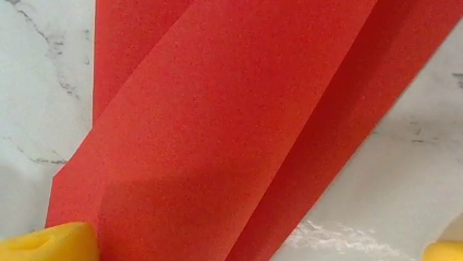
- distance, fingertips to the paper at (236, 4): 52 mm
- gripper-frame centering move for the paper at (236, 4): left by 6 mm; up by 52 mm
